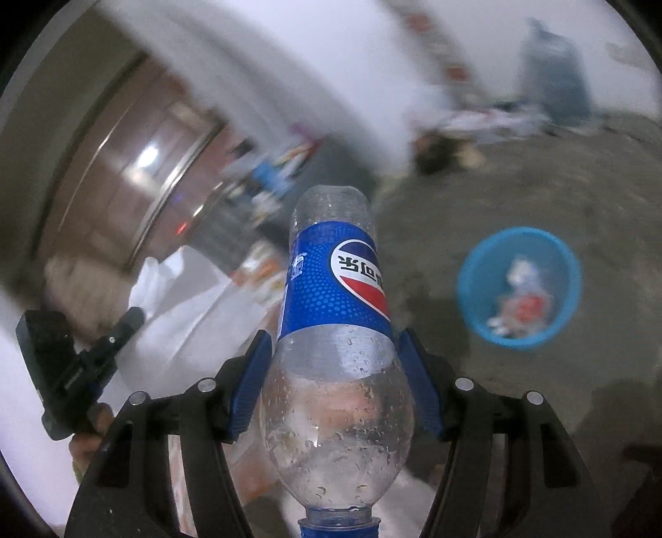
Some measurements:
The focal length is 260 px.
Operator: The concrete floor at column 517, row 174 — depth (mm)? No need to be exact. Just the number.
Robot: 724
Operator: Need depth of the point at column 471, row 358 from the camera. I need it in mm. No need to be exact. Just the number.
Robot: 572
Operator: Estimate the camera's range to the blue trash basket at column 519, row 288. I need it in mm. No need to be exact. Just the number.
Robot: 460
